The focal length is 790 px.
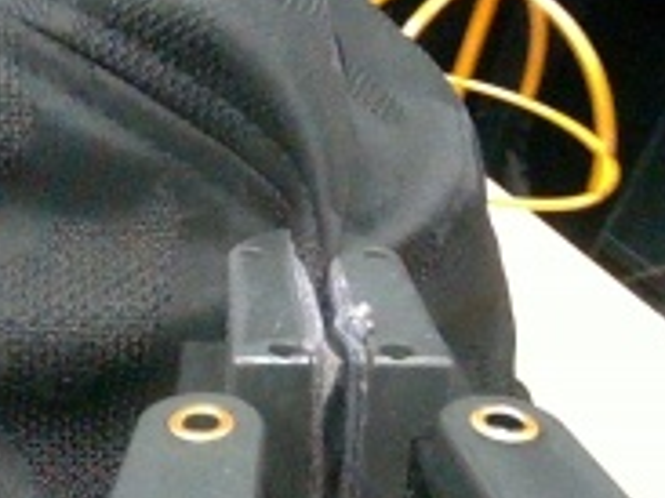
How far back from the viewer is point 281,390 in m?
0.080

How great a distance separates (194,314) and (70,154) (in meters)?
0.031

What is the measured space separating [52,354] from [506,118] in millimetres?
1626

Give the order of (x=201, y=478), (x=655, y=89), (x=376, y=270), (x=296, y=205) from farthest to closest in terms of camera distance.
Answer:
(x=655, y=89) → (x=296, y=205) → (x=376, y=270) → (x=201, y=478)

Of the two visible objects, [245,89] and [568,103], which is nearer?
[245,89]

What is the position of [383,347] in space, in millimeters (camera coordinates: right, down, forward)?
(5, 10, 84)

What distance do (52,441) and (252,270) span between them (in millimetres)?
38

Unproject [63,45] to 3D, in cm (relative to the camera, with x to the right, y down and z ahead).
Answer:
(-4.1, -3.1, 11.8)

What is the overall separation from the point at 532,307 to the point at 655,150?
3.689 feet

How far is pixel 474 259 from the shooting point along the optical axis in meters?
0.156

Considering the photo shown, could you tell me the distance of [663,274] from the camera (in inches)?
67.60

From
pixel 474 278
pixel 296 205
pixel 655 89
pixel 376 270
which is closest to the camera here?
pixel 376 270

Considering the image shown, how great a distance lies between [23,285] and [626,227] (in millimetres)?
1762

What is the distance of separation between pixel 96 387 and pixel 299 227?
0.136ft

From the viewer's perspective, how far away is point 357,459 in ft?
0.273

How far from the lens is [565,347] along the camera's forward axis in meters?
0.594

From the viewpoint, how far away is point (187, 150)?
12.3 centimetres

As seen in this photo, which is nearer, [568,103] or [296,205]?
[296,205]

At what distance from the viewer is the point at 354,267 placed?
0.107 metres

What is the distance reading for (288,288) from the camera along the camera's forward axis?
3.84 inches

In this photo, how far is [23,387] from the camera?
0.344ft

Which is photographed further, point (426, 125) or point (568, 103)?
point (568, 103)

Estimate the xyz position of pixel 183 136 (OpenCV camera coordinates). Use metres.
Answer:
(-0.024, -0.018, 0.122)
